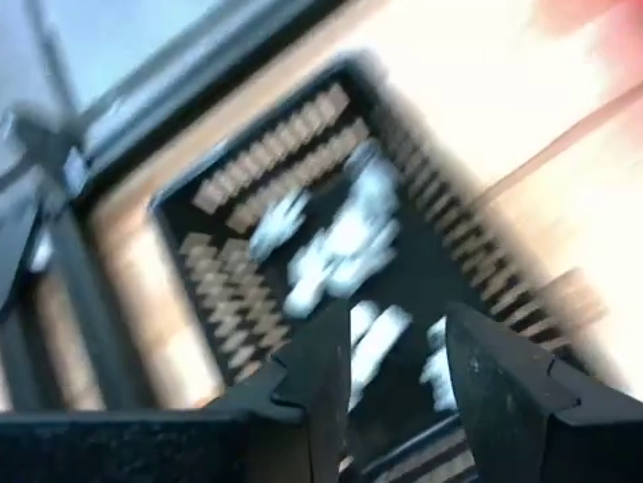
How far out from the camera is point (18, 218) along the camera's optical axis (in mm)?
267

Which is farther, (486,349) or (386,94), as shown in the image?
(386,94)

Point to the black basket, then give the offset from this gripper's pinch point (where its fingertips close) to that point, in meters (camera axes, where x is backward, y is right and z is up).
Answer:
(328,255), offset (-0.092, -0.016, 0.014)

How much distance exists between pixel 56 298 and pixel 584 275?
28.3 centimetres

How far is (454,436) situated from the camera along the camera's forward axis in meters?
0.155

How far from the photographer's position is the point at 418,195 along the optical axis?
194 millimetres

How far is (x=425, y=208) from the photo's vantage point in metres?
0.195

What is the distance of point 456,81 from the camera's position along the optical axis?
0.691 feet

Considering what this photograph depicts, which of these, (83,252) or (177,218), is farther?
(83,252)

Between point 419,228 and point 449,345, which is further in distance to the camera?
point 419,228

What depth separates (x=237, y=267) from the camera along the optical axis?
0.210m

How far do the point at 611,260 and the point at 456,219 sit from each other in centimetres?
6.7

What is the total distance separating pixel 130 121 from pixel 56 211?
0.216ft

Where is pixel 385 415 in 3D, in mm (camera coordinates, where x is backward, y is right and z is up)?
(-182, 27, -74)

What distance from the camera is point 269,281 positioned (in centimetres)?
21.5

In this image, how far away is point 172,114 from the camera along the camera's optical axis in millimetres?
258

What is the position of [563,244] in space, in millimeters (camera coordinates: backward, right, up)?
(-176, 103, -1)

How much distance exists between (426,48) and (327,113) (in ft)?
0.247
